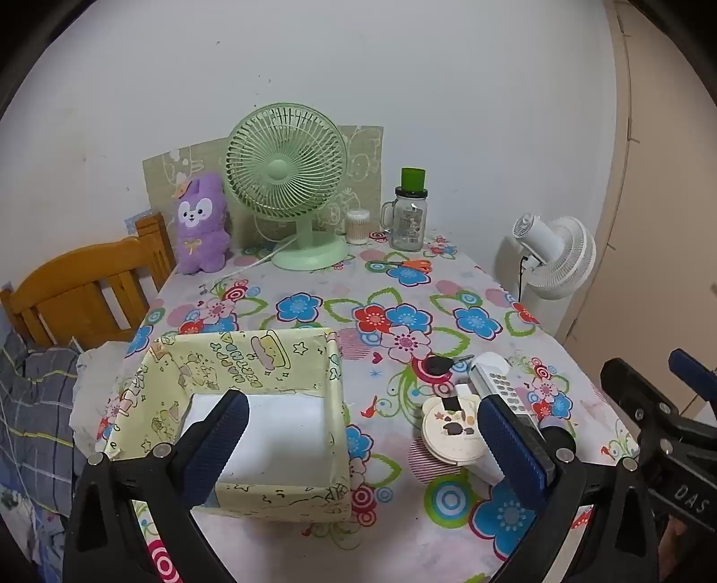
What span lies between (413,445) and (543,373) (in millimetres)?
220

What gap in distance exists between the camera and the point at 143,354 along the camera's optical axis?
13.33 inches

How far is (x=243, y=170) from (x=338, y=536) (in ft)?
1.656

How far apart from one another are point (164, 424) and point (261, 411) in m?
0.109

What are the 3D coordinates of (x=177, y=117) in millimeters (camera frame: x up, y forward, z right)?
(448, 402, -420)

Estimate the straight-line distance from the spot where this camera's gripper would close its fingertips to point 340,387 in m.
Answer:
0.077

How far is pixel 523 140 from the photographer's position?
0.626 m

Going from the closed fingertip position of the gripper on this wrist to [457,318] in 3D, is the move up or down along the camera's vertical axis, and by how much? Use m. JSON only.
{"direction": "up", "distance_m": 0.026}

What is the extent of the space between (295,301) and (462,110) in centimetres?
65.2

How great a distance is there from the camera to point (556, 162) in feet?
2.247

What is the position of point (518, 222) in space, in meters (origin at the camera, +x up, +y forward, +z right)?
(0.276, 0.709, 0.478)

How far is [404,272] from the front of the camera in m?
0.537

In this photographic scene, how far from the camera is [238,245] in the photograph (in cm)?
63.8

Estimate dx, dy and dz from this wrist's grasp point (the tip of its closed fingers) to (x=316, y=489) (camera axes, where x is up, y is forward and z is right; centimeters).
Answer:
(-6.9, 0.7, -2.6)

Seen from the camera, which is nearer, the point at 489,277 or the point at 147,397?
the point at 147,397

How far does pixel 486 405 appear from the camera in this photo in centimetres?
10.0

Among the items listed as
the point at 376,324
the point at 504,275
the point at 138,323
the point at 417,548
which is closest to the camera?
the point at 417,548

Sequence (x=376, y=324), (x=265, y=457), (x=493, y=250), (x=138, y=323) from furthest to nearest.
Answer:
(x=493, y=250)
(x=138, y=323)
(x=376, y=324)
(x=265, y=457)

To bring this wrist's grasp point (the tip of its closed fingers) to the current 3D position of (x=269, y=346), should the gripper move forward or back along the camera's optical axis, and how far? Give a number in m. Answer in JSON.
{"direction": "forward", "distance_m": 0.121}

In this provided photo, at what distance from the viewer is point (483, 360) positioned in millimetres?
324

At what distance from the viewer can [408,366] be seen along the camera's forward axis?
34.5 centimetres

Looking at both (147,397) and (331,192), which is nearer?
(147,397)

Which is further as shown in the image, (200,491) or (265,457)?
(265,457)

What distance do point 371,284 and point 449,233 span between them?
41.7cm

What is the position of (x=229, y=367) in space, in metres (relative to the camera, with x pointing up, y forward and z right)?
(-0.057, 0.261, -0.138)

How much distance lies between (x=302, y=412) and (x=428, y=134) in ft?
2.249

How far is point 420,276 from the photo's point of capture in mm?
526
